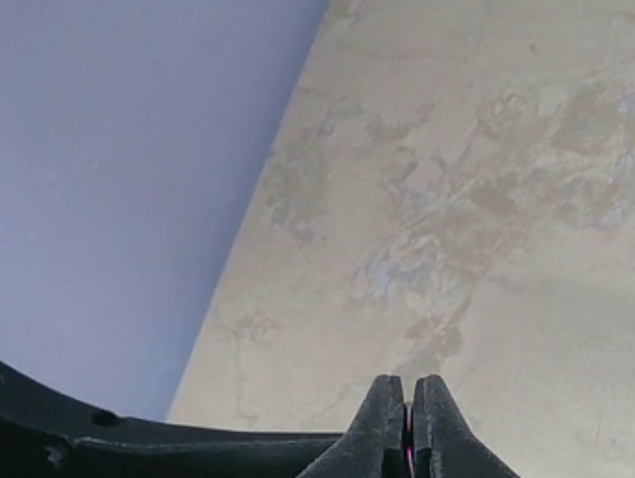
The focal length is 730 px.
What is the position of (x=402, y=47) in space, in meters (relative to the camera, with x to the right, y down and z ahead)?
(0.066, -0.144, 0.562)

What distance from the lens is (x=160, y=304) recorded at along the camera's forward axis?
2.202ft

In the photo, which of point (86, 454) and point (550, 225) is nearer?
point (86, 454)

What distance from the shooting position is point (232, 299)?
627 millimetres

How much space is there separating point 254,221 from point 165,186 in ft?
0.285

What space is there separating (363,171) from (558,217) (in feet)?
0.626

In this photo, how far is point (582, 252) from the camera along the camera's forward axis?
35.6cm

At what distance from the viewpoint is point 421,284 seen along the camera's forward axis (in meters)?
0.444

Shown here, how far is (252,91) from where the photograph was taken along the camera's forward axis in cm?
70.3

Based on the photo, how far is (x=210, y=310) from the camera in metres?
0.655

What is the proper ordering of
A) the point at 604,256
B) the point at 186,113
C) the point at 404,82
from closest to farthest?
1. the point at 604,256
2. the point at 404,82
3. the point at 186,113

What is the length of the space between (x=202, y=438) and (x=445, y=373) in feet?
0.789

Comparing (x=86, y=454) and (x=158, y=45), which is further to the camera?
(x=158, y=45)

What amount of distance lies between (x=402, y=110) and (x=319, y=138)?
0.328 feet

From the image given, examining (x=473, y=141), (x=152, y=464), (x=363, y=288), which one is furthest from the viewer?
(x=363, y=288)

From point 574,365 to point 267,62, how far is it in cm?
46.7

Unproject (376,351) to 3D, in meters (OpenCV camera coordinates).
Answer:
(0.037, 0.070, 0.453)

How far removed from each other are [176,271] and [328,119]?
19.7 centimetres

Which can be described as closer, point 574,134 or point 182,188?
point 574,134

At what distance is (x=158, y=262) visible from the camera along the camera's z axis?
668mm

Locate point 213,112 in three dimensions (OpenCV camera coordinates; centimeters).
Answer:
(-9.1, -11.2, 68.6)

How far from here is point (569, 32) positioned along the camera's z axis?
0.424 meters

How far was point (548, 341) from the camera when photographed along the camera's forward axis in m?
0.351
